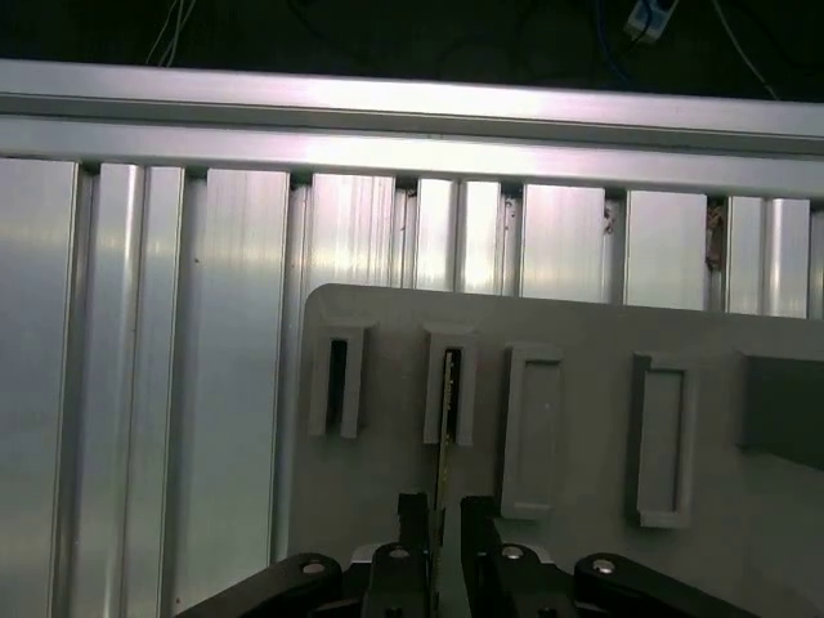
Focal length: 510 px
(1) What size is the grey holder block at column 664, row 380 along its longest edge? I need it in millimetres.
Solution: 58 mm
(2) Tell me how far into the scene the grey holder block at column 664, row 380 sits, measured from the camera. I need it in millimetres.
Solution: 175 mm
